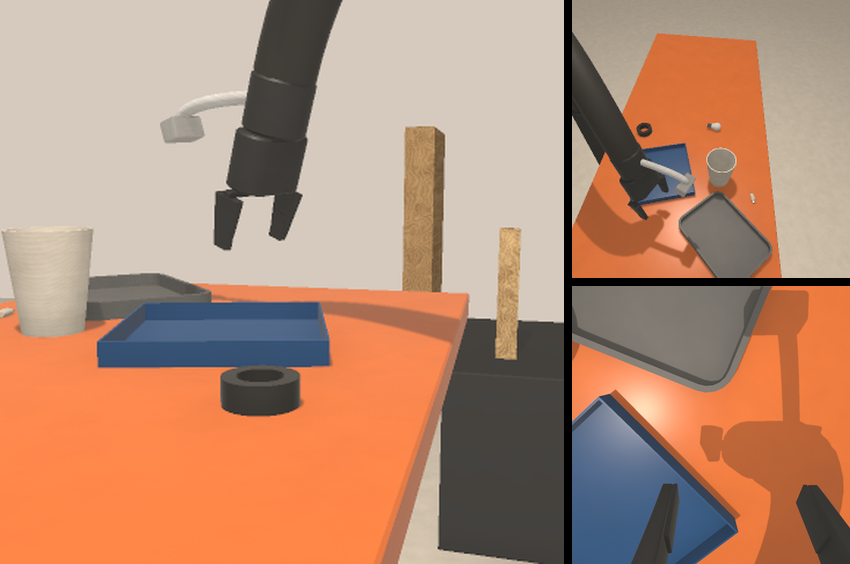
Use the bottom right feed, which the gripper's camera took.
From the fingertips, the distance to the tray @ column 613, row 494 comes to 5.6 inches.
